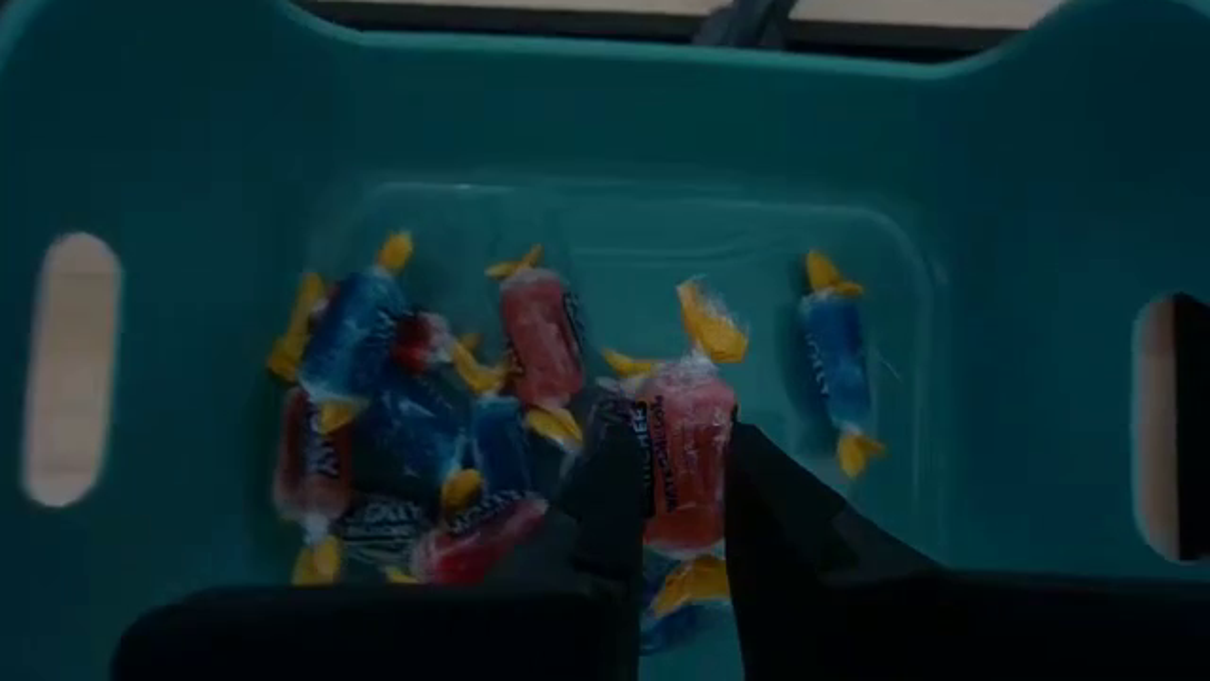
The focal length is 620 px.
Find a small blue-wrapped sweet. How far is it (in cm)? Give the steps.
Pixel: (829, 320)
Opposite edges: (823, 256), (854, 475)
Apparent size = √((854 − 823)² + (475 − 256)²) = 221 px
True size ≈ 5.7 cm
Distance = focal length × true size ÷ apparent size = 620 × 5.7 ÷ 221 = 16.0 cm
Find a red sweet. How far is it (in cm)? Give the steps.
Pixel: (539, 309)
Opposite edges: (534, 270), (552, 403)
Apparent size = √((552 − 534)² + (403 − 270)²) = 134 px
True size ≈ 3.4 cm
Distance = focal length × true size ÷ apparent size = 620 × 3.4 ÷ 134 = 15.7 cm
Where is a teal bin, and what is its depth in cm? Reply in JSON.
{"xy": [237, 135], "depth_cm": 13.0}
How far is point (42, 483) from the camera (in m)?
0.17
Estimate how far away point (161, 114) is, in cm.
11.4
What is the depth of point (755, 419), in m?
0.16
